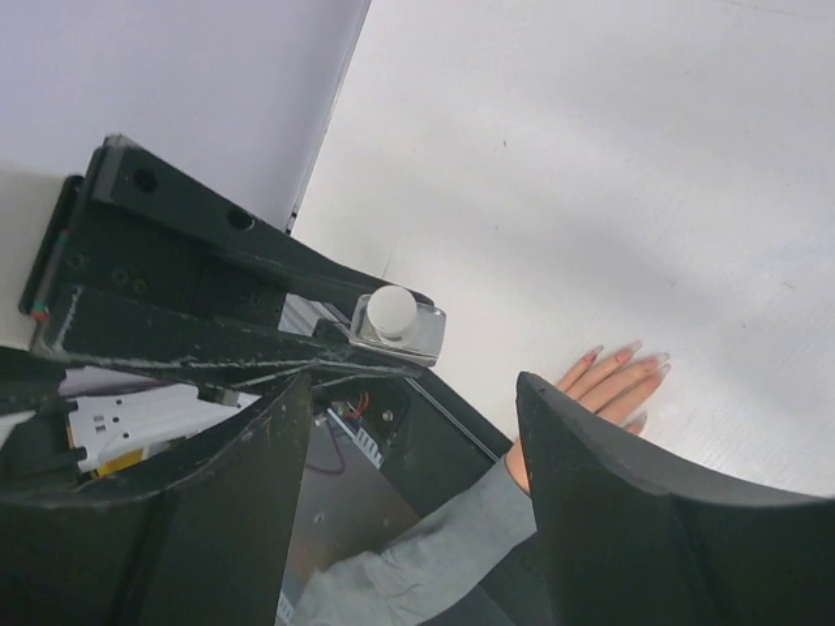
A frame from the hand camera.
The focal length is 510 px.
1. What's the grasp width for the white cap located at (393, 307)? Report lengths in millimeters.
17 millimeters.
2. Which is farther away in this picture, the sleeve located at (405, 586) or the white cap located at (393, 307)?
The sleeve.
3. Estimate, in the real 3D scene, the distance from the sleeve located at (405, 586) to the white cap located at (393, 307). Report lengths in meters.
0.517 meters.
